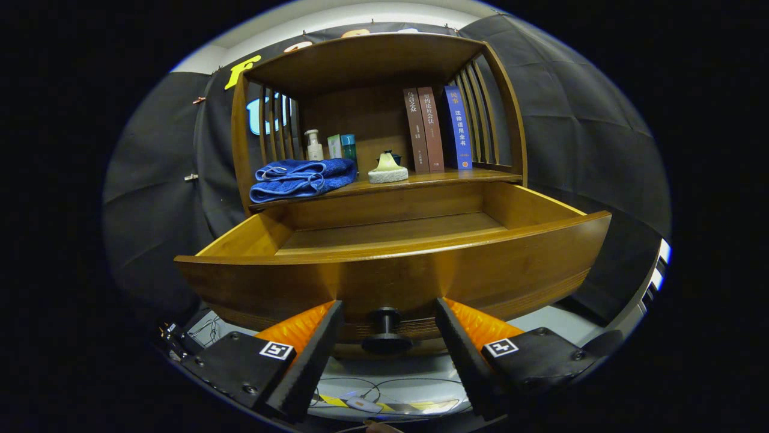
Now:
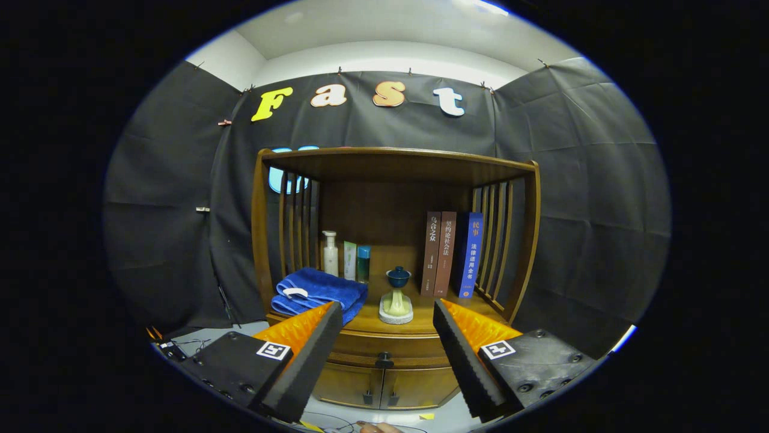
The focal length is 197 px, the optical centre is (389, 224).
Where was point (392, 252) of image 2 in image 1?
[379, 144]
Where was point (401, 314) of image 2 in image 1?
[393, 168]
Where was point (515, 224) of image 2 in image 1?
[503, 126]
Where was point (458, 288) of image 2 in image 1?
[454, 158]
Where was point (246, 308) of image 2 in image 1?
hidden
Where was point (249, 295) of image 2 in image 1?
hidden
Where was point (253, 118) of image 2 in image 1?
[226, 86]
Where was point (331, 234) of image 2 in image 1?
[313, 131]
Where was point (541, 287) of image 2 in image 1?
[546, 186]
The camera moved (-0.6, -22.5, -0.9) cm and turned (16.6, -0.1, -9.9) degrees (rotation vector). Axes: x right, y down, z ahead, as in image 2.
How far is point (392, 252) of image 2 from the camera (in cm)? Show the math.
In image 1: (379, 144)
Lens distortion: too large to triangulate
Depth ~ 67.8 cm
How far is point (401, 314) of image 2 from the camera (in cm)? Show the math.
In image 1: (393, 168)
Lens distortion: too large to triangulate
Depth ~ 37.1 cm
